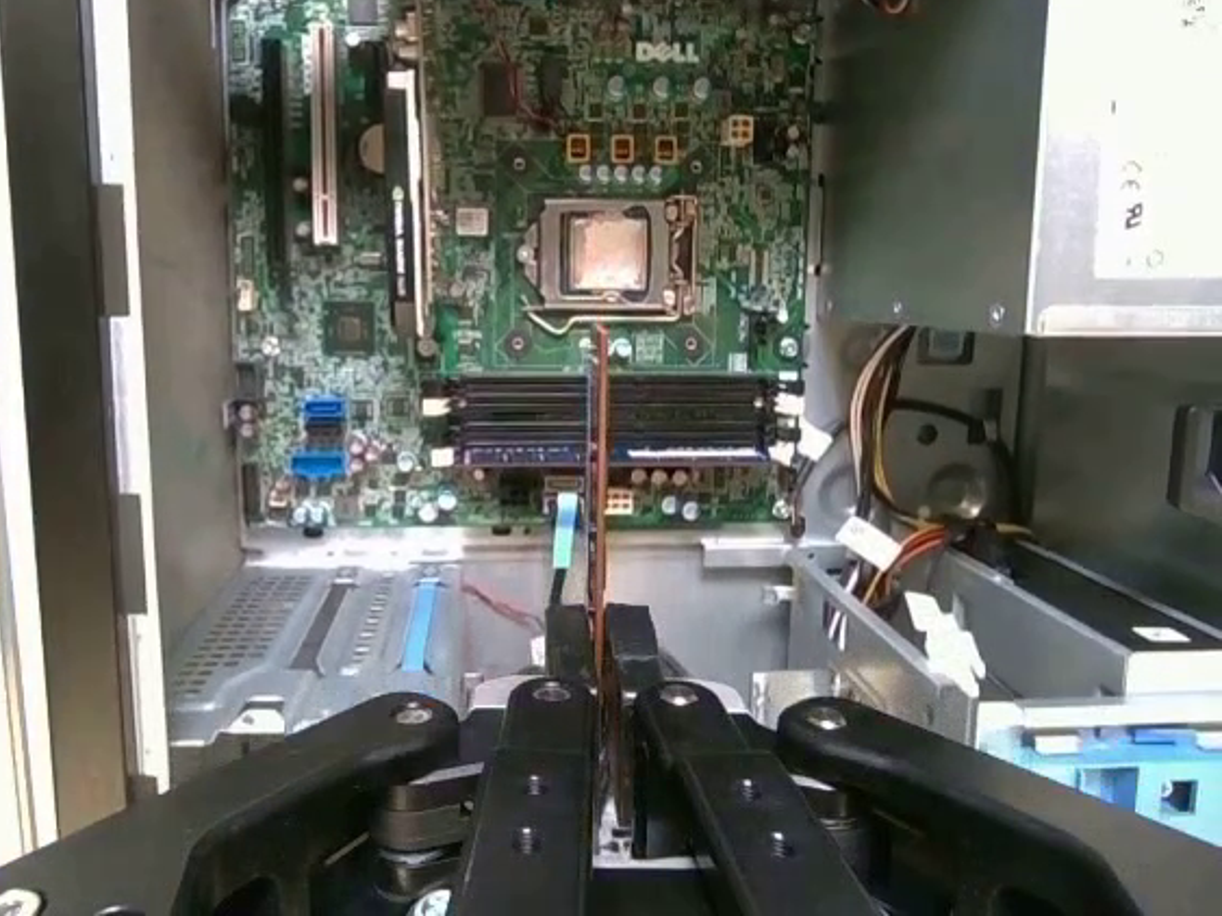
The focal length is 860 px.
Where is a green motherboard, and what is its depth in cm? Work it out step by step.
Location: (617, 135)
Edge pixels: (235, 235), (804, 235)
Span in pixels = 804 - 235 = 569 px
Physical span: about 24.2 cm
Distance from the camera = focal length * physical span / span in pixels = 860 * 24.2 / 569 = 36.6 cm
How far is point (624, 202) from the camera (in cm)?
35.9
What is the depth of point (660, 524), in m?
0.384
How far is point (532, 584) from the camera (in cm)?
39.9
